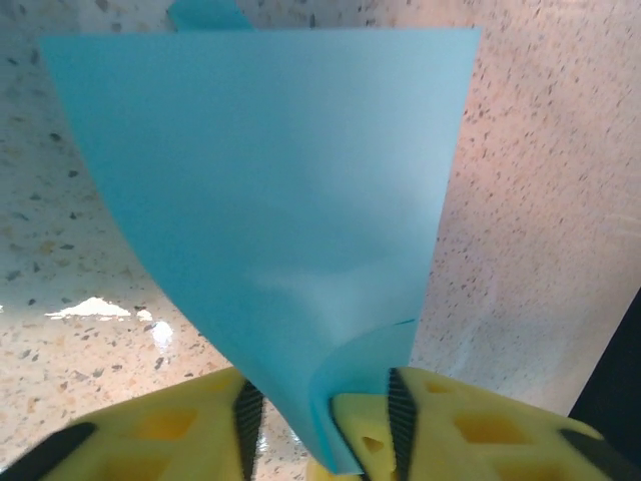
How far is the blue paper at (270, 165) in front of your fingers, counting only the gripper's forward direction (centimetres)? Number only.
3.8

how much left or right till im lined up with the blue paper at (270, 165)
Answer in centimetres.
1.6 left

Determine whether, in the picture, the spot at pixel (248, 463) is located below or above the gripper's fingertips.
below

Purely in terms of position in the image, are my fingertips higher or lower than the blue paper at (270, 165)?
lower

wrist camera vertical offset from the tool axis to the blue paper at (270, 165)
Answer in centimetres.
4.2 up

